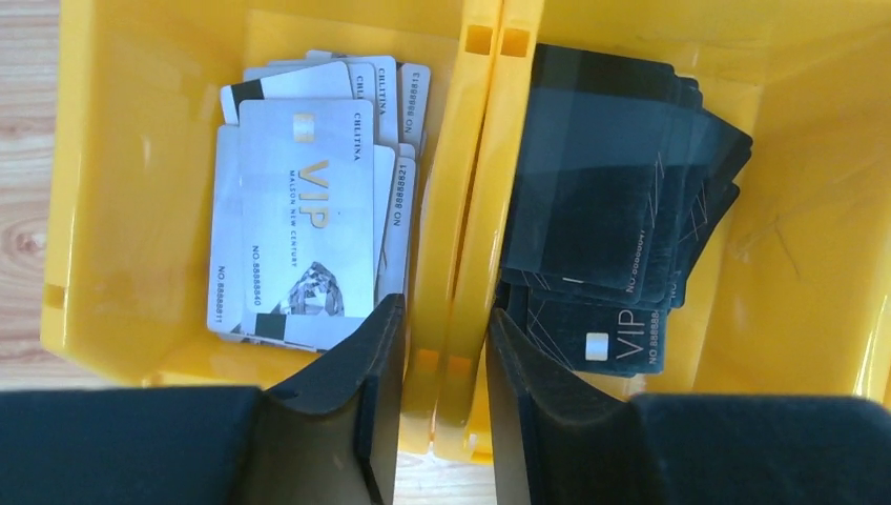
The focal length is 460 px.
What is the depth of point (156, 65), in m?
0.147
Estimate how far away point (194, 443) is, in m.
0.032
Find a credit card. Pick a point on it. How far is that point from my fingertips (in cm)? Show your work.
Where the fingertips would meet: at (451, 314), depth ≈ 14.9 cm
Credit card: at (319, 81), depth ≈ 17.3 cm
Forward = object depth - fingertip depth = 17.3 - 14.9 = 2.4 cm
Right of the fingertips ≈ -5.1 cm
Down from the fingertips ≈ -8.6 cm
Total distance = √(forward² + right² + down²) = √(2.4² + (-5.1)² + (-8.6)²) = 10.3 cm
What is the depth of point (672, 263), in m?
0.172
